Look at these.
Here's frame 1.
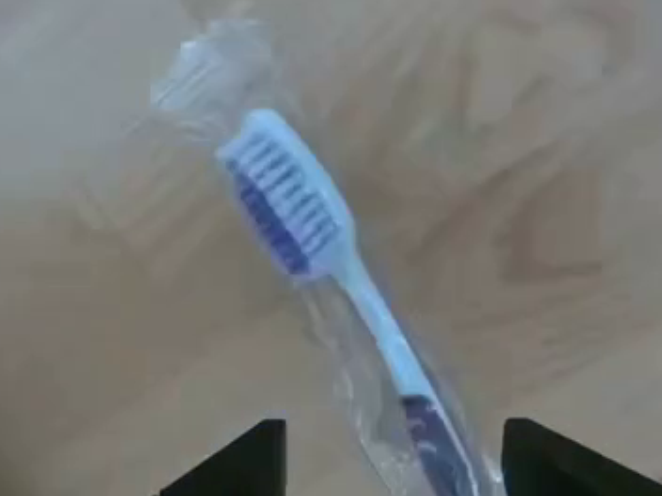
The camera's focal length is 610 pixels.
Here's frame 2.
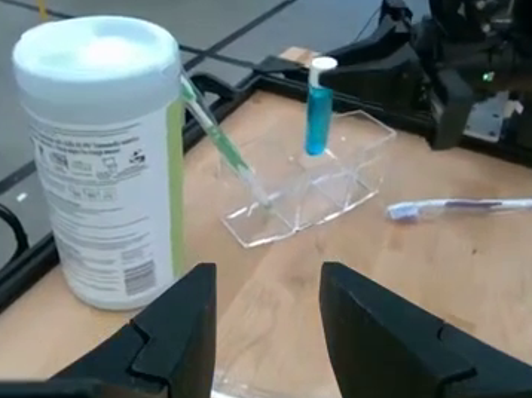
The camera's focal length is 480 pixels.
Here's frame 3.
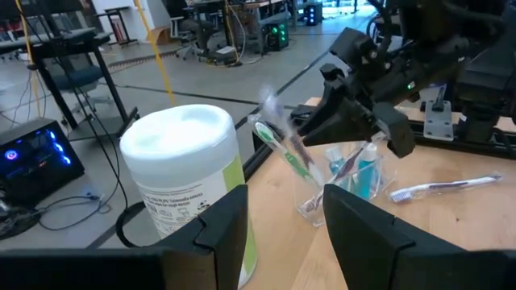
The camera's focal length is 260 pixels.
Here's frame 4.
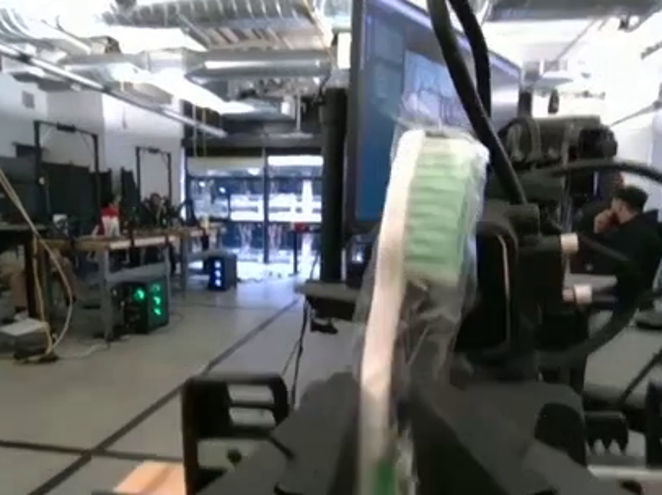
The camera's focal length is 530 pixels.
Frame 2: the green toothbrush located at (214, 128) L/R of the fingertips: Left.
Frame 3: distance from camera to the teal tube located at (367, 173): 39.5 cm.
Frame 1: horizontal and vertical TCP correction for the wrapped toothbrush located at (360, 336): Left by 0.5 cm, up by 0.8 cm.
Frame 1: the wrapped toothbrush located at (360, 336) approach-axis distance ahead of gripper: 3.2 cm.
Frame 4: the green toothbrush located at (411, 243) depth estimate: 10.9 cm.
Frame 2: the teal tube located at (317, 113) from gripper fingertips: 34.6 cm.
